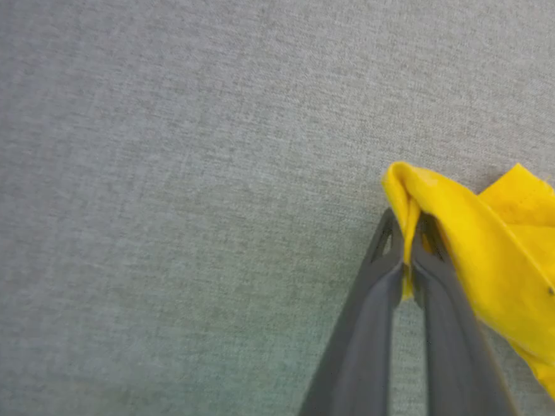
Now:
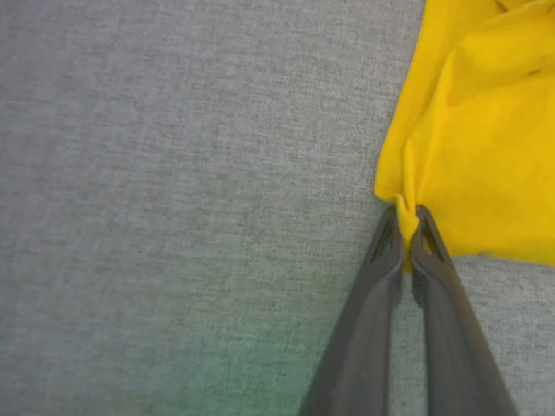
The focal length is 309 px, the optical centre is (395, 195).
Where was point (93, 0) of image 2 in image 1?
out of view
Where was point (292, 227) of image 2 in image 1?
[296, 26]
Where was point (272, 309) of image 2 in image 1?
[278, 73]
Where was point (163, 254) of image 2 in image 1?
[200, 26]
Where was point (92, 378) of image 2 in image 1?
[133, 98]
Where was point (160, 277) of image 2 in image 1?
[196, 39]
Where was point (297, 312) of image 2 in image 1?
[296, 79]
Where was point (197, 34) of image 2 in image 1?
out of view
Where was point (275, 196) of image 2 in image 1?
[285, 5]
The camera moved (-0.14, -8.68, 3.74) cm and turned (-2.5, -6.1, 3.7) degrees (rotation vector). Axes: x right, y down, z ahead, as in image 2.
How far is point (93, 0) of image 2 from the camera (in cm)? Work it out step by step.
In image 1: out of view, so can't triangulate
Depth by eye ≈ 10.4 cm
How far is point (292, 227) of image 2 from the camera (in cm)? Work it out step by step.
In image 1: (296, 26)
Lens distortion: small
Corrected for the turn = (296, 26) rotated by (2.5, 6.1, -3.7) degrees = (318, 19)
Disparity in y = 19 - 227 = -208 px
Pixels from centre = 19 - 195 = -176 px
Depth = (focal length * move down - pixels from centre * move ahead) / disparity = (309 * (-8.68) - (-176) * 3.74) / (-208) = (-2682.12 - (-658.24)) / (-208) = -2023.88 / (-208) = 9.7 cm
